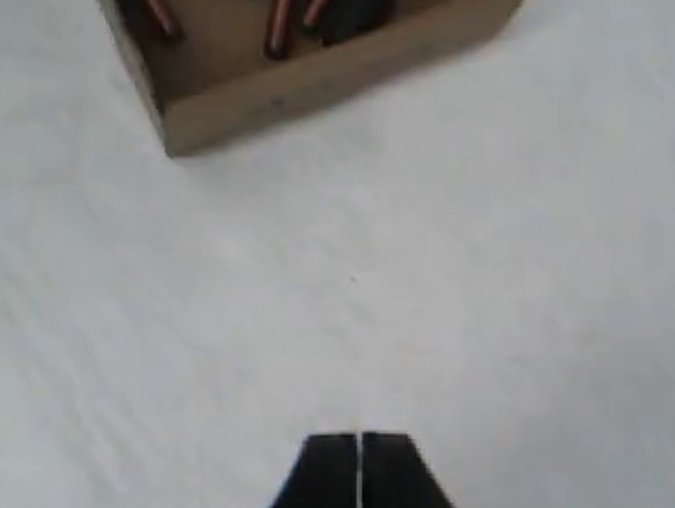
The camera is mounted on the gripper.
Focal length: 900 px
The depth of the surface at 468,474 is 364 millimeters.
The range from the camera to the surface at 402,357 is 369 millimeters.
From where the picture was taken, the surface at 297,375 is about 361 millimeters away.
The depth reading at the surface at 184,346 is 357 millimeters.
